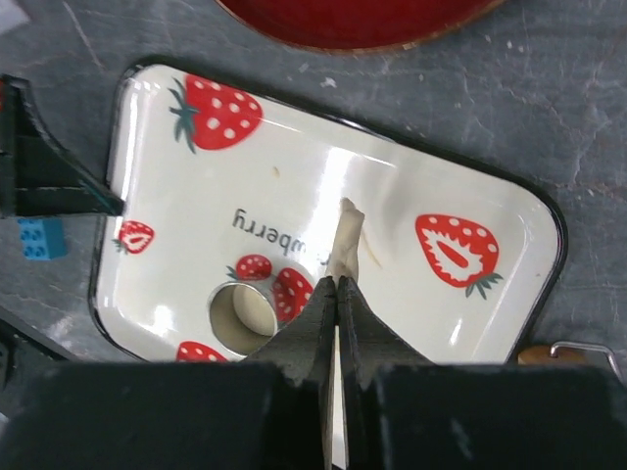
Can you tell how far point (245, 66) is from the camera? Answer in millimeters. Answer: It's 319 mm away.
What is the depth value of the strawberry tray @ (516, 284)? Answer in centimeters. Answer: 26.5 cm.
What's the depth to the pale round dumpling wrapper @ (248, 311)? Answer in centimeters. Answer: Around 35.4 cm.
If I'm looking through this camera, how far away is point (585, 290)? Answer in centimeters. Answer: Looks like 25.6 cm.
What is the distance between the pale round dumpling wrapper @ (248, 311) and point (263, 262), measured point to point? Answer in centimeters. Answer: roughly 4.5 cm
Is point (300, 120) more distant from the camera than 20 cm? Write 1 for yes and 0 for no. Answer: 1
